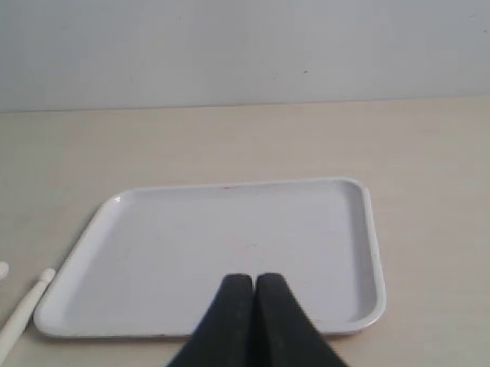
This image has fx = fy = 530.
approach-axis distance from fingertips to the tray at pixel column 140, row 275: 0.279 meters
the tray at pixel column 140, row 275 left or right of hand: Left
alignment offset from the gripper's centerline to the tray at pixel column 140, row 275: 0.088 meters left, 0.164 meters down
